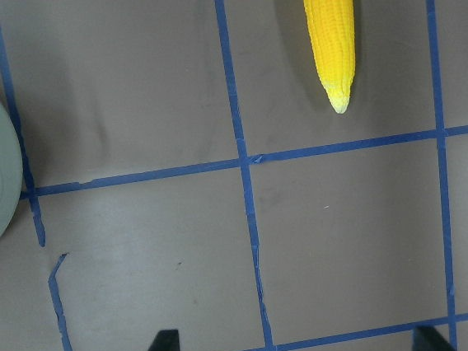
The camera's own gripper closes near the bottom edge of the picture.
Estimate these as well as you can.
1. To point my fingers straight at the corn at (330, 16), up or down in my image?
up
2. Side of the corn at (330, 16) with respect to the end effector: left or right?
right
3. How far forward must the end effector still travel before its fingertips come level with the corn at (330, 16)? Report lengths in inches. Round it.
10
